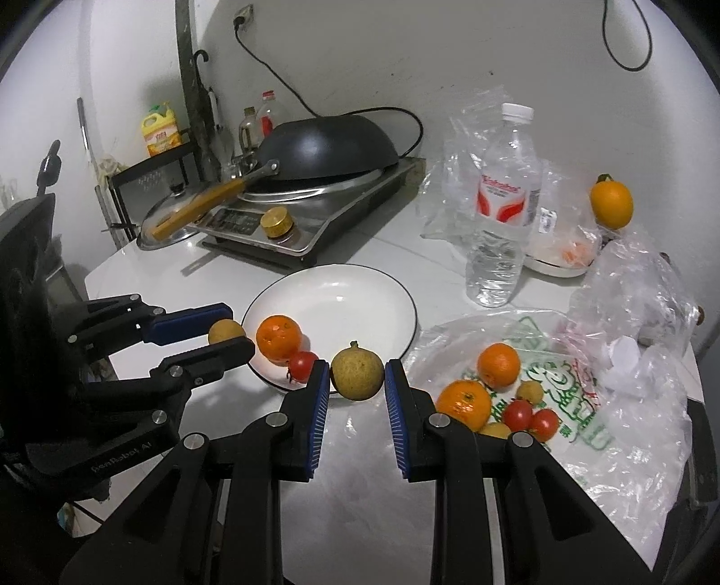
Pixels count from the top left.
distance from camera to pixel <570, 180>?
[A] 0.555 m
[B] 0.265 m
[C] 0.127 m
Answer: [B]
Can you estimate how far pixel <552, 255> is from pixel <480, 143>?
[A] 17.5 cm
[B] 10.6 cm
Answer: [A]
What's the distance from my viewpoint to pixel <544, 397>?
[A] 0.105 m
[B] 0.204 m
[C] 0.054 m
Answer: [B]
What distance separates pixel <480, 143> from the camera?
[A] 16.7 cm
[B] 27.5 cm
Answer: [B]
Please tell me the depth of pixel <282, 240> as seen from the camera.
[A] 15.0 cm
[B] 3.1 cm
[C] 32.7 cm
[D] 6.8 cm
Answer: [C]
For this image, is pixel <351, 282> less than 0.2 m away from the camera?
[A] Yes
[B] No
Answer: [B]
